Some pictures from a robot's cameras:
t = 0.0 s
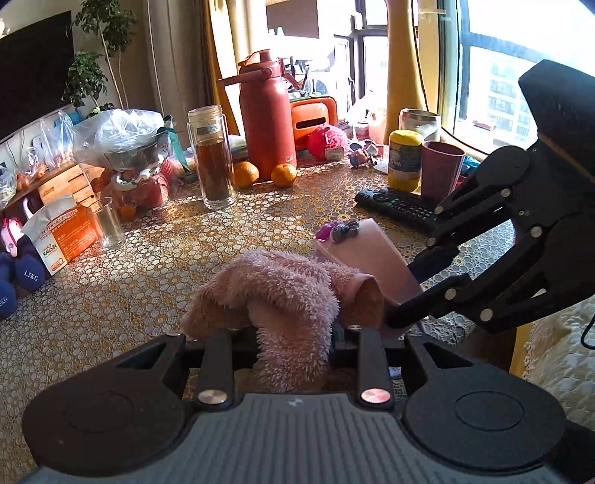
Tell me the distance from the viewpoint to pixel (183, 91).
Depth: 144 cm.
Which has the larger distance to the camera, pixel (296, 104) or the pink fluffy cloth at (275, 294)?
It's pixel (296, 104).
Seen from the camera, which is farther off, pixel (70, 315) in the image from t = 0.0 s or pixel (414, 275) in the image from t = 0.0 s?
Probably pixel (70, 315) in the image from t = 0.0 s.
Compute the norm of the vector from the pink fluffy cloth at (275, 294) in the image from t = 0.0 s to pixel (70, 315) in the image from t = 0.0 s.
About 36 cm apart.
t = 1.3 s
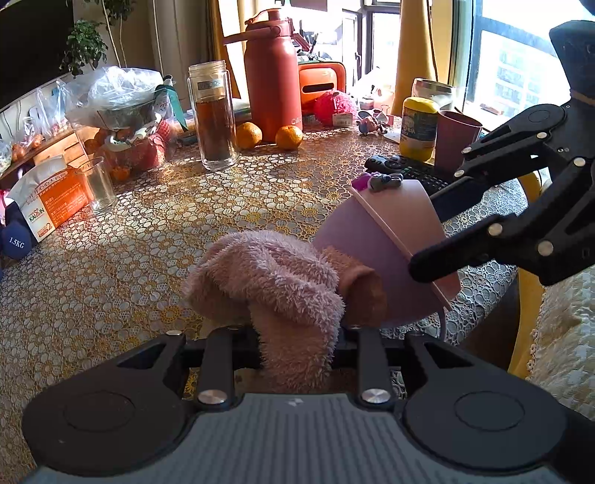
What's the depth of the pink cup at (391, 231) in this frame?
14 cm from the camera.
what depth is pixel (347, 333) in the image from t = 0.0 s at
Looks like 11 cm.
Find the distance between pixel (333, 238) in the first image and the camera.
Looks like 20 cm.
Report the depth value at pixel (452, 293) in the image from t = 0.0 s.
14 cm.
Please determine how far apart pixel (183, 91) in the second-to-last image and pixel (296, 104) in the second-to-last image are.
I'd say 127 cm.
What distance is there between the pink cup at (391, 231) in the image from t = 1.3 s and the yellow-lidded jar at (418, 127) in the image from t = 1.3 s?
~34 cm
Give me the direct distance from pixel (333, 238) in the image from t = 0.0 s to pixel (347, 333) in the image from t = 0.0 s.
Around 10 cm.
